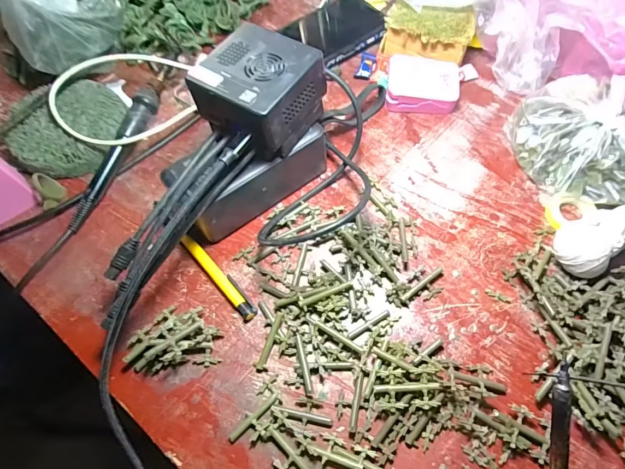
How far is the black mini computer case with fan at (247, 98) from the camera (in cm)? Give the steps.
Edges: (219, 44), (311, 128)
Actual span ≈ 9.8 cm
Span in pixels = √((311 - 219)² + (128 - 44)²) = 125 px
Focal length ≈ 380 px
Depth = focal length × actual span / span in pixels = 380 × 9.8 / 125 = 29.8 cm
